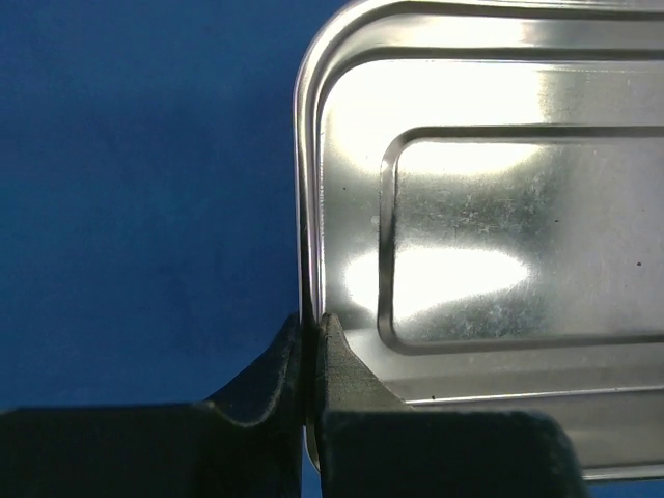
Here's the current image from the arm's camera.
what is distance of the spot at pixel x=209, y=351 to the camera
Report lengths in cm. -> Estimated at 17 cm.
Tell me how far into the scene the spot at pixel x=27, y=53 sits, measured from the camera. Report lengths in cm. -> 14 cm.
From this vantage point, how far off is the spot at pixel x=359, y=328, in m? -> That's 0.17 m.
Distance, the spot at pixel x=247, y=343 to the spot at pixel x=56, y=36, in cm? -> It's about 13 cm.
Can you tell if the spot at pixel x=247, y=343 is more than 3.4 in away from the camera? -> yes
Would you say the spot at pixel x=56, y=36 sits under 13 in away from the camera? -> yes
